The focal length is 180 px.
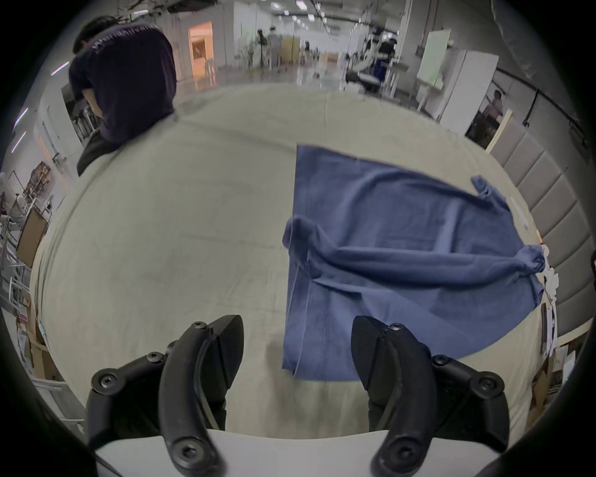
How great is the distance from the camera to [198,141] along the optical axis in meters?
0.285

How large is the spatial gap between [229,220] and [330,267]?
0.400 ft

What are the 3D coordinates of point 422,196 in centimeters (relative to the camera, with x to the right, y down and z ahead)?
(20.3, -7.0, 23.8)

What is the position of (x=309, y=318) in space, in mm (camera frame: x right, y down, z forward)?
(9, 68, 141)

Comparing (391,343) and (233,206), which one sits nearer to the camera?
(391,343)

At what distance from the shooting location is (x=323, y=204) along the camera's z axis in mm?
209

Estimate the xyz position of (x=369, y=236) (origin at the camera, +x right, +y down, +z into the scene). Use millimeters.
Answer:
(81, -4, 191)

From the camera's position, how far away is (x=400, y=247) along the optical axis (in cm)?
18.7

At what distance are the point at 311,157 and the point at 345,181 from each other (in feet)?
0.217

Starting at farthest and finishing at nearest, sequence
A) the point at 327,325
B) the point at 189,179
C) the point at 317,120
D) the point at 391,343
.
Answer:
the point at 317,120
the point at 189,179
the point at 327,325
the point at 391,343

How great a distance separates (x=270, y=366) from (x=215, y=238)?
137 millimetres

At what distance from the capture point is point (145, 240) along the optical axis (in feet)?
0.551

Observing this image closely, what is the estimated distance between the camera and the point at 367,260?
0.513ft

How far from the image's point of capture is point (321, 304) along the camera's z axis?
149 mm

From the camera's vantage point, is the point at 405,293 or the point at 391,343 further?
the point at 405,293

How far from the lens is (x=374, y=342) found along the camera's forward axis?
7.4 centimetres

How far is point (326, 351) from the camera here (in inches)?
5.00

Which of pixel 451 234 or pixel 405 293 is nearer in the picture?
pixel 405 293

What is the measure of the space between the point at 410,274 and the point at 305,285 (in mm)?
106

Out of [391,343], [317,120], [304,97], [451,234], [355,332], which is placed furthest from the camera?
[304,97]

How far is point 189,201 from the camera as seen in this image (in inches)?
7.93

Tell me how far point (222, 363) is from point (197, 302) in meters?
0.091

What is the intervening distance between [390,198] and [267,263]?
7.43 inches
